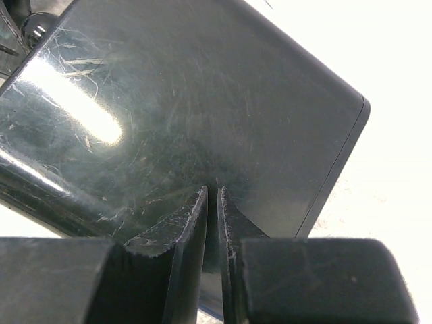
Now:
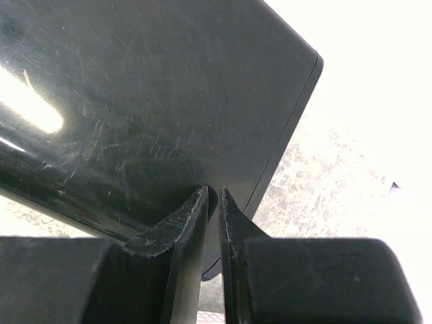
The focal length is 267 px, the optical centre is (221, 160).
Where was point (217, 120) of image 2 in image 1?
[254, 174]
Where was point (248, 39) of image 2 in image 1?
[289, 92]
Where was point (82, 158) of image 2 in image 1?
[129, 212]
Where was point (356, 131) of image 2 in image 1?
[415, 162]
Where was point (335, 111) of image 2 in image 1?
[389, 139]
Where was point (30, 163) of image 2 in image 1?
[86, 215]
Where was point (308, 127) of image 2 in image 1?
[359, 158]
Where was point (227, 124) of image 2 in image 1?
[265, 178]
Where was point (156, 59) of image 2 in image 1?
[198, 118]
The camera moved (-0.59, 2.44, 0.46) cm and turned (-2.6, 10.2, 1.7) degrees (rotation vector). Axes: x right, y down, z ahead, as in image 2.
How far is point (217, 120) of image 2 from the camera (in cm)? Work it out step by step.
Match in image 1: (254, 174)
Lens distortion: small
Without the rotation = (254, 174) rotated by (2.6, -10.2, -1.7) degrees = (206, 162)
Disparity in y = 162 − 120 = 42 px
Pixels from centre = 162 − 160 = 2 px
Depth = (focal length × move down − pixels from centre × move ahead) / disparity = (267 × 2.44 − 2 × 0.46) / 42 = (651.48 − 0.92) / 42 = 650.56 / 42 = 15.5 cm
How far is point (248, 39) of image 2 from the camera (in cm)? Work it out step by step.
Match in image 1: (289, 92)
Lens distortion: small
Without the rotation = (289, 92) rotated by (2.6, -10.2, -1.7) degrees = (238, 80)
Disparity in y = 80 − 39 = 41 px
Pixels from centre = 80 − 160 = -80 px
Depth = (focal length × move down − pixels from centre × move ahead) / disparity = (267 × 2.44 − (-80) × 0.46) / 41 = (651.48 − (-36.8)) / 41 = 688.28 / 41 = 16.8 cm
